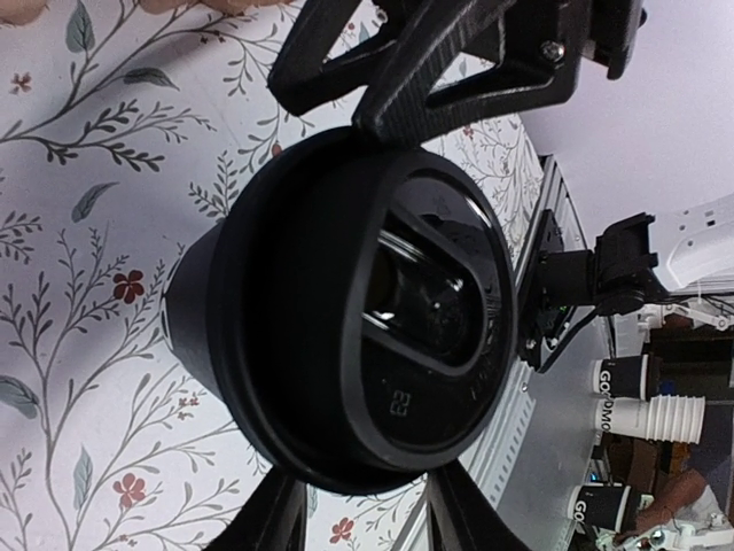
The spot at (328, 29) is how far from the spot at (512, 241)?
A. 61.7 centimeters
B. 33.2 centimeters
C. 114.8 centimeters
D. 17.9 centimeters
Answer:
B
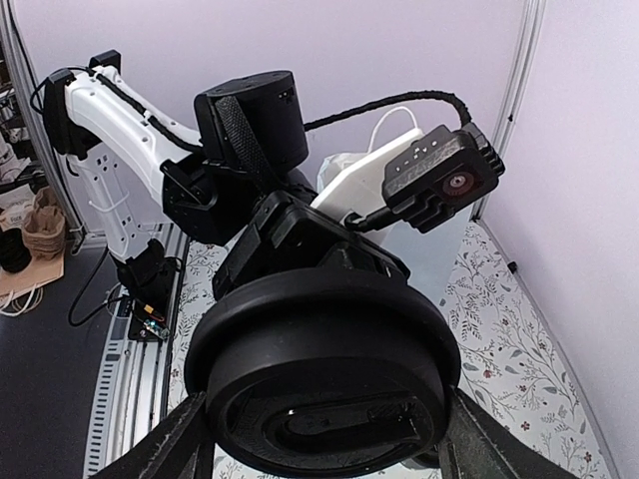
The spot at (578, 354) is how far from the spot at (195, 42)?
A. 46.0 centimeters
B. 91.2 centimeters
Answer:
B
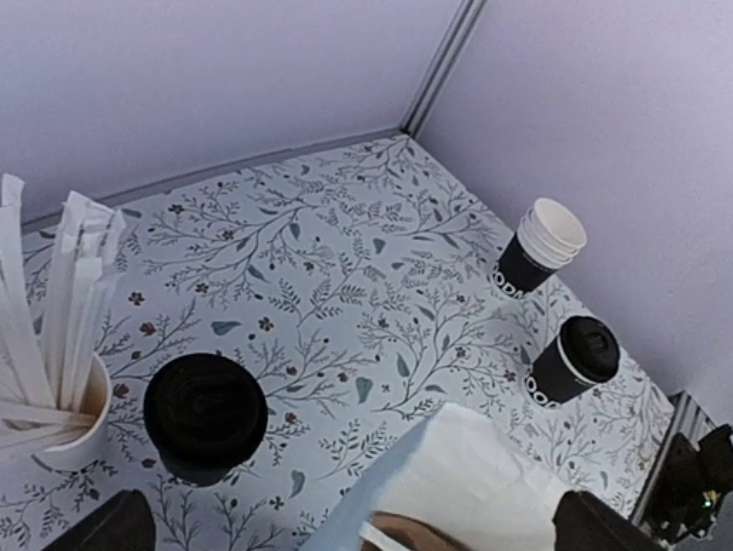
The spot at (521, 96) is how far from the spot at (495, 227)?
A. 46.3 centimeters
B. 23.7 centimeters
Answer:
B
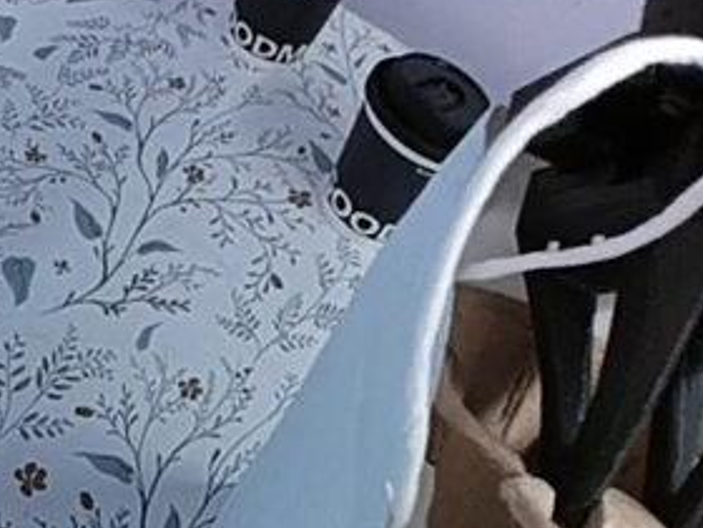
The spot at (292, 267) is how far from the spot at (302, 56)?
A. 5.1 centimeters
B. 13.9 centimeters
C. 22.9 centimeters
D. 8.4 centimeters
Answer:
C
